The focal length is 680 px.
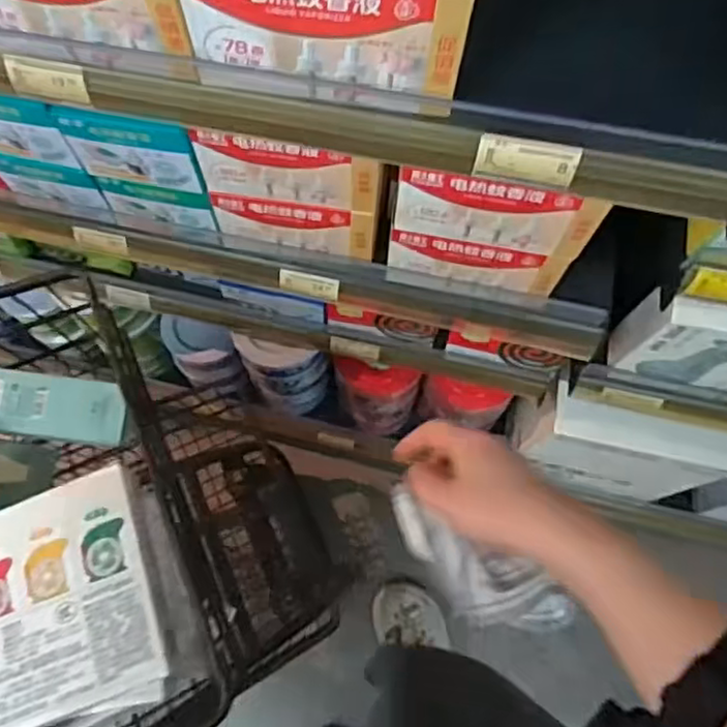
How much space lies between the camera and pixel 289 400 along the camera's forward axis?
129.8 centimetres

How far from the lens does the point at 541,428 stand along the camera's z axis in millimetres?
1149

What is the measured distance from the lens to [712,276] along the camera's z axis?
574mm

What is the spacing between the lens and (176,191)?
2.161ft

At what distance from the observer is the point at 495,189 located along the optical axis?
536 mm

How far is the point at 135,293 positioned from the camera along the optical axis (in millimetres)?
966

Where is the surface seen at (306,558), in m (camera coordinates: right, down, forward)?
(-0.112, 0.355, 1.320)

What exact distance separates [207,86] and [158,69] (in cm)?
3.8

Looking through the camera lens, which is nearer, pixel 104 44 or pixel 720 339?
pixel 104 44

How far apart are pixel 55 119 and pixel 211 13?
0.744ft

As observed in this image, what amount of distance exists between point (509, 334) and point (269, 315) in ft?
1.053

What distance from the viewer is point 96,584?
1.550 feet

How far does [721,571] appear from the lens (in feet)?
5.418

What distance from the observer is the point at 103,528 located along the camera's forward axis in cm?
48.3

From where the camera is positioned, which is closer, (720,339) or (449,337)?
(720,339)

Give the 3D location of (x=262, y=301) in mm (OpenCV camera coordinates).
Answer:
(-141, -87, 919)

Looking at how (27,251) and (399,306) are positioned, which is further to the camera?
(27,251)

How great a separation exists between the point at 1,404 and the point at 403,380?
63.6cm

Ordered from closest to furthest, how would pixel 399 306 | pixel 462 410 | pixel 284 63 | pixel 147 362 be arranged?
pixel 284 63 < pixel 399 306 < pixel 462 410 < pixel 147 362

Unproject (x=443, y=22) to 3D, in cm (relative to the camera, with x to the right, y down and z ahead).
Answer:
(4.7, -20.1, 38.4)

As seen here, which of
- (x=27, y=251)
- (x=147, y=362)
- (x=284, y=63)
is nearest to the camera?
(x=284, y=63)

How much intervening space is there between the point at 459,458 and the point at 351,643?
0.984 meters

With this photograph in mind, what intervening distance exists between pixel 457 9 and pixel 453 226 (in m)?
0.241
